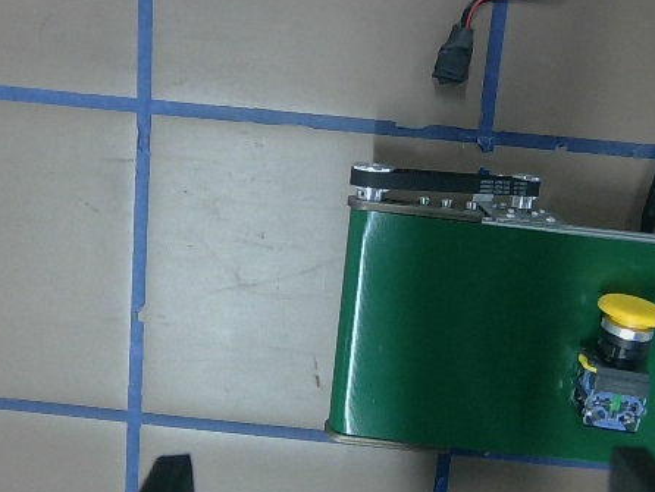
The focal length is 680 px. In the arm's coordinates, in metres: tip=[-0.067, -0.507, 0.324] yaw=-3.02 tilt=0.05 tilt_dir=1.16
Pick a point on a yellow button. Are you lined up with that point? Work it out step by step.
Yellow button: pixel (635, 313)
Where the gripper would land: (377, 248)
Offset right in the image ≈ 0.150 m
Offset up in the image ≈ -0.037 m
Image right, in the arm's axes = (cos(yaw), sin(yaw)) = (cos(-3.02), sin(-3.02)) = (-0.993, -0.121)
Image up, in the arm's axes = (-sin(yaw), cos(yaw)) = (0.121, -0.993)
Move = offset right × image right + offset up × image up = 0.150 × (-0.993, -0.121) + (-0.037) × (0.121, -0.993) = (-0.153, 0.019) m
New position = tip + move = (-0.067, -0.507) + (-0.153, 0.019) = (-0.220, -0.488) m
Length of the move = √((-0.153)² + 0.019²) = 0.154 m
Lined up (within 0.02 m)? 0.154 ≥ 0.02, so no
